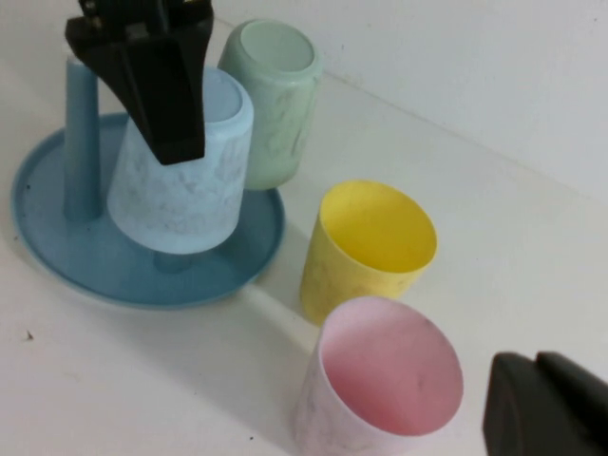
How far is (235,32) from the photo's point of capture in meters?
0.326

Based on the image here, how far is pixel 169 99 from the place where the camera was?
0.784 ft

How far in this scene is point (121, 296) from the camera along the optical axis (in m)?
0.344

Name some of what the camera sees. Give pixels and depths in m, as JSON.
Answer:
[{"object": "pale green cup", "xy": [276, 105], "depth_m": 0.327}, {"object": "stand", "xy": [57, 238], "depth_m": 0.359}]

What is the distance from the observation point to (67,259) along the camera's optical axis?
0.351 meters

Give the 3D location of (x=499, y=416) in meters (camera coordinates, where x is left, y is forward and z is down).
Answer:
(-0.038, 0.109, 0.034)

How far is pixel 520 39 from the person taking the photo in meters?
0.503

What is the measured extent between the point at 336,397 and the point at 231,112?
0.144 m

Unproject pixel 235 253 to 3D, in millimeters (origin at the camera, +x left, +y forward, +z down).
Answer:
(42, 393, 13)

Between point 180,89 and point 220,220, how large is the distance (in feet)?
0.292

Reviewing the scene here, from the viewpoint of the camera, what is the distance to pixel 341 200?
0.358 meters

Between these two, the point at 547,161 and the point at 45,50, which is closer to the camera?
the point at 45,50

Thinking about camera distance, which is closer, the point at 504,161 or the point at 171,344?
the point at 171,344

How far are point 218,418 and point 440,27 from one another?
0.396m

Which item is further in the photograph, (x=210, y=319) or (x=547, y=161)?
(x=547, y=161)

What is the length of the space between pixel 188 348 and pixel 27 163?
17.0 cm

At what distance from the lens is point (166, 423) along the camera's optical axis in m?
0.309

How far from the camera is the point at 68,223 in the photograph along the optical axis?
0.369 metres
